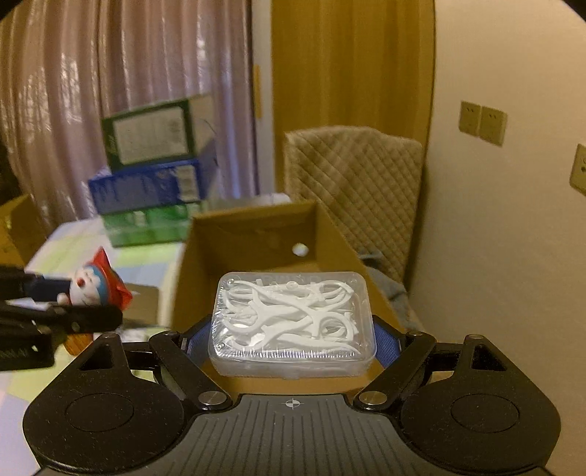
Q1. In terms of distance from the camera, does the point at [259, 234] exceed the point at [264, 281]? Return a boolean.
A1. True

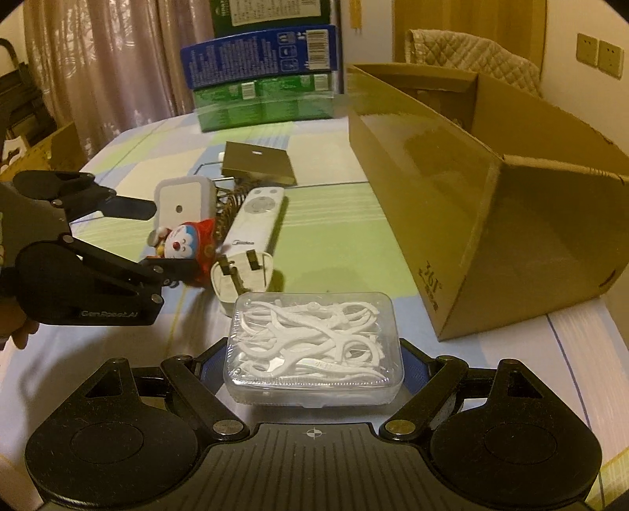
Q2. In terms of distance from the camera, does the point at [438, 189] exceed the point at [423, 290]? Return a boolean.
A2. False

